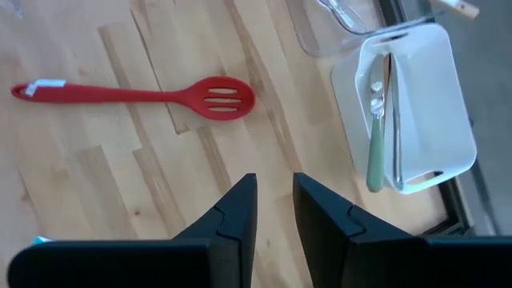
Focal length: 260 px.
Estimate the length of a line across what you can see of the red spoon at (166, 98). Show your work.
True span ≈ 26.5 cm
Edges: (18, 98), (254, 98)
Span in pixels = 254 - 18 = 236 px
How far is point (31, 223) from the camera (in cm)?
29.1
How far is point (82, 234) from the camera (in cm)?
30.3
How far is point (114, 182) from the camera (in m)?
0.312
